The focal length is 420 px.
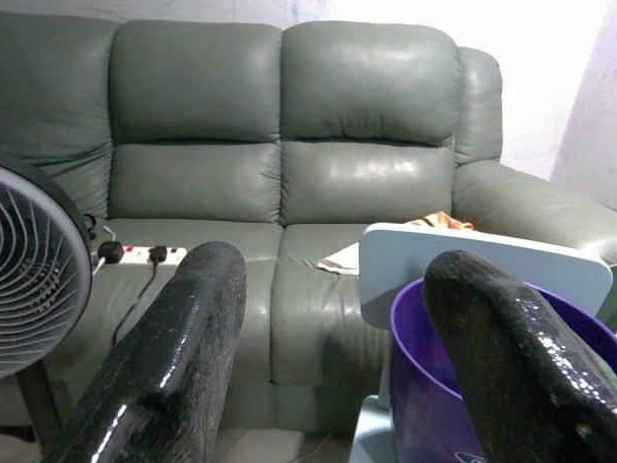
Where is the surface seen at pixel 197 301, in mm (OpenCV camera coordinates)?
(-19, 12, 70)

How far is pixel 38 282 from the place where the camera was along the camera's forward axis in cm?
46.8

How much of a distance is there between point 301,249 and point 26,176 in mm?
689

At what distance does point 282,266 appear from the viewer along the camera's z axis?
97.3 cm

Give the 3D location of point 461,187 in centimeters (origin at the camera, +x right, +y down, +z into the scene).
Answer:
(47.6, -13.5, 128.3)

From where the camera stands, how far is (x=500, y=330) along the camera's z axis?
6.9 cm

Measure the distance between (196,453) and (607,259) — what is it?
102.9 centimetres

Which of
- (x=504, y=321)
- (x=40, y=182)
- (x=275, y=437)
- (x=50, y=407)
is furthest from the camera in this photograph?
(x=275, y=437)

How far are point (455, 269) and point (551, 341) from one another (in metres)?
0.029

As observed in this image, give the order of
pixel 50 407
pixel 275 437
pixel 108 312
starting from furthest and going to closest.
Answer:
pixel 275 437 > pixel 108 312 > pixel 50 407

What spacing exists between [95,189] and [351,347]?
899mm

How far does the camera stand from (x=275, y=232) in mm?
1149

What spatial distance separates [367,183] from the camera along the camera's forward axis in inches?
49.12

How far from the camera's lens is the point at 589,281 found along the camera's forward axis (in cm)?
68.4

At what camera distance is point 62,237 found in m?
0.458

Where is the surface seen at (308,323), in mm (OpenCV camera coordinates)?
(1, 185, 837)

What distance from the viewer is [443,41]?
1.294 metres

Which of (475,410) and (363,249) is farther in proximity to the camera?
(363,249)

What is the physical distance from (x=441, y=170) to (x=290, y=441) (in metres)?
0.890

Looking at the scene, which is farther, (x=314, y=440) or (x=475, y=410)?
(x=314, y=440)

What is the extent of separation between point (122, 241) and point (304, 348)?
1.815 feet

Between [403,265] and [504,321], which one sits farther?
[403,265]

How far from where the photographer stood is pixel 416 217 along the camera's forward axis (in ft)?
4.183
